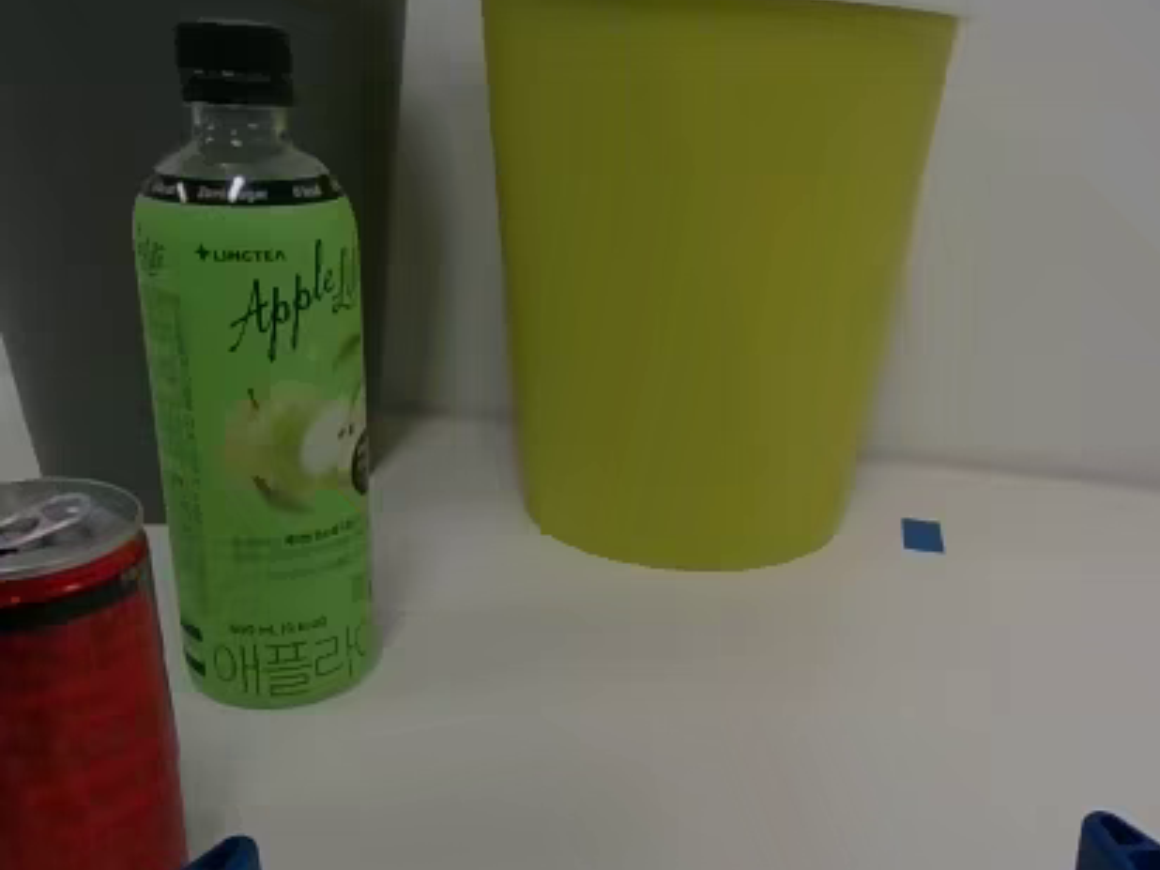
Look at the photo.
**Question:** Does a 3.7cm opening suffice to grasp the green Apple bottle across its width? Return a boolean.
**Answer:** False

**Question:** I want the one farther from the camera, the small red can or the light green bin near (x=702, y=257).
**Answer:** The light green bin

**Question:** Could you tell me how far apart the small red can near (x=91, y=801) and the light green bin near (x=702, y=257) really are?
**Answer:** Approximately 28cm

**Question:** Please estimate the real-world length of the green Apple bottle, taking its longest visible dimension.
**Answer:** Approximately 20cm

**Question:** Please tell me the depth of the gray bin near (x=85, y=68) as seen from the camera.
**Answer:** Approximately 40cm

